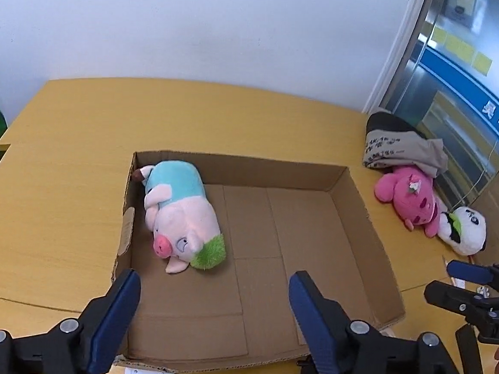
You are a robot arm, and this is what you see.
range to the cardboard box at (287, 217) (cm)	48.8
the pastel plush toy at (180, 215) width across (cm)	10.0
camera proximity the pink plush toy at (406, 186) vs the pastel plush toy at (180, 215)	pastel plush toy
